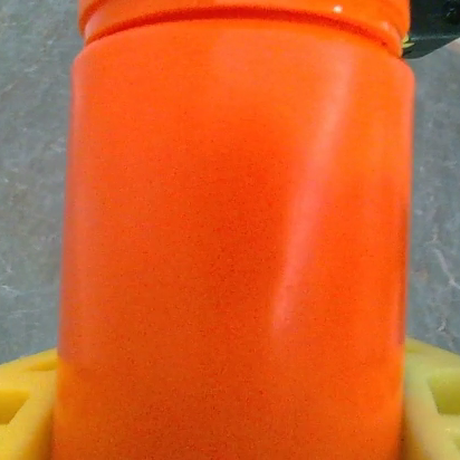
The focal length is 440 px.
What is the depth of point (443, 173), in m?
0.432
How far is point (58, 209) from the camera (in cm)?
34.3
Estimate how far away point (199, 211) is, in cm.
5.2
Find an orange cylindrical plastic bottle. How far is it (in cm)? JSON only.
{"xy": [238, 200], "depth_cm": 5.1}
